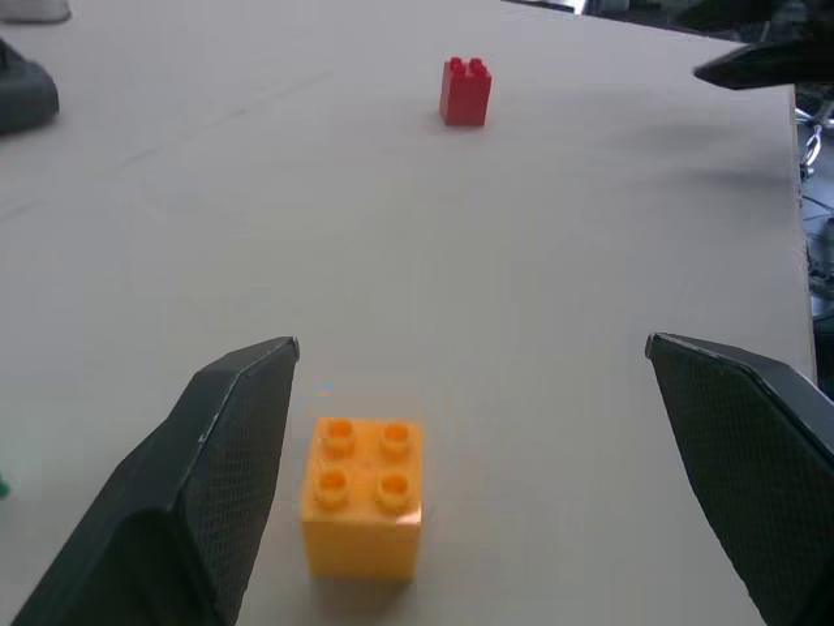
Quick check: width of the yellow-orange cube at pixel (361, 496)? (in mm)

30 mm

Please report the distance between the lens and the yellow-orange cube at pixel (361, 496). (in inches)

Its depth is about 5.2 in.

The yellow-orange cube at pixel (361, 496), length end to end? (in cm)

It's 4.3 cm long.

